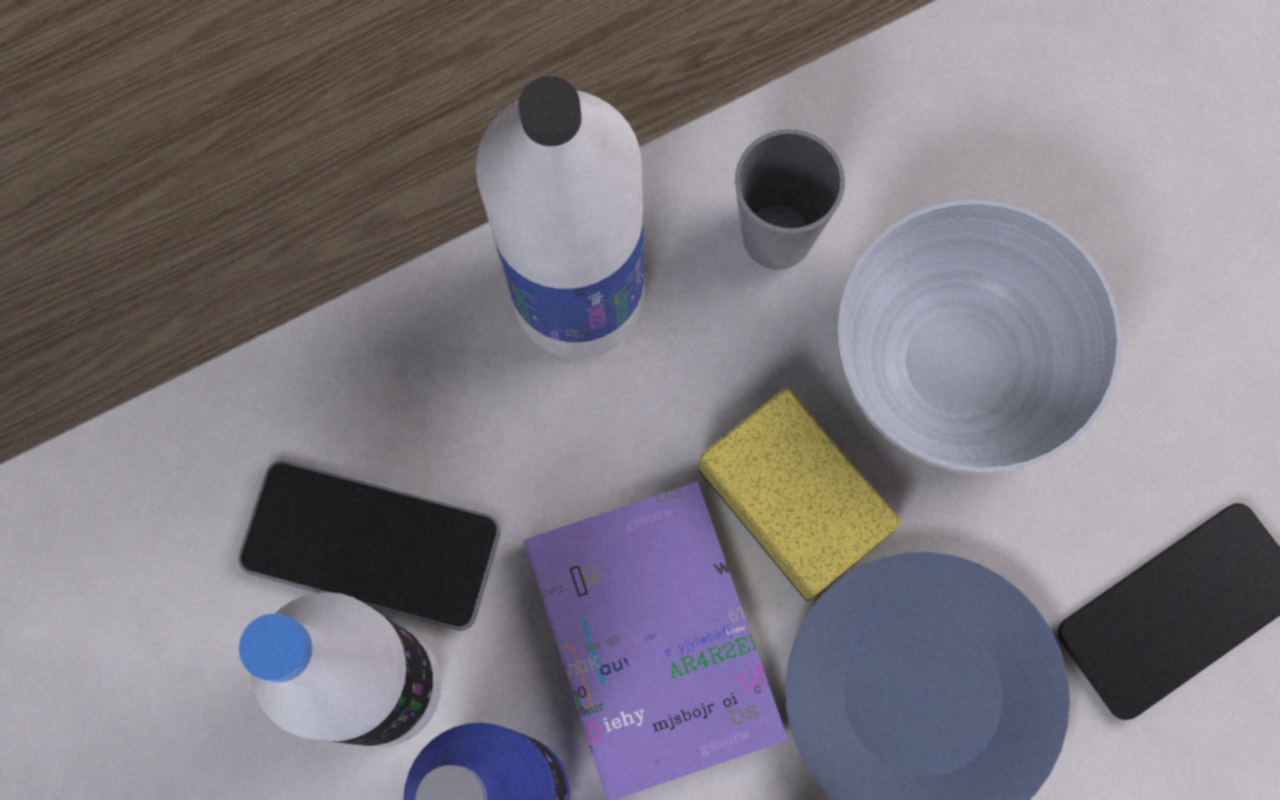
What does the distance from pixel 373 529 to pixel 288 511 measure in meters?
0.057

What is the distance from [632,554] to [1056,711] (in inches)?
11.02

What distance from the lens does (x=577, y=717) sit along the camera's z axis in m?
1.016

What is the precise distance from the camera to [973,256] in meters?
1.057

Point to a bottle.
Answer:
[566,216]

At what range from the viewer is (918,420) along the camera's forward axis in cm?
104.9

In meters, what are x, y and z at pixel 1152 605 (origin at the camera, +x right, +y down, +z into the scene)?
(0.325, 0.130, 1.020)

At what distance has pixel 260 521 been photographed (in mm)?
1038

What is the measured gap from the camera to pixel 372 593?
1027 mm

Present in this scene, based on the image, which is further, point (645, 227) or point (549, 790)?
point (645, 227)

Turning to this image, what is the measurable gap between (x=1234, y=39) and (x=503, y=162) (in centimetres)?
58.1

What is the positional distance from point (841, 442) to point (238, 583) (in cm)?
40.1

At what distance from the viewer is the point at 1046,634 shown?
3.299ft

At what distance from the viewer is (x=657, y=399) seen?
41.85 inches

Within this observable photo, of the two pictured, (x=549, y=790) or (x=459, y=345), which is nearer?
(x=549, y=790)

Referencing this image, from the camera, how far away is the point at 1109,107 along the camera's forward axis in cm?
110.8

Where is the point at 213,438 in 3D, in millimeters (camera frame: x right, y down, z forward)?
(-281, 25, 1060)
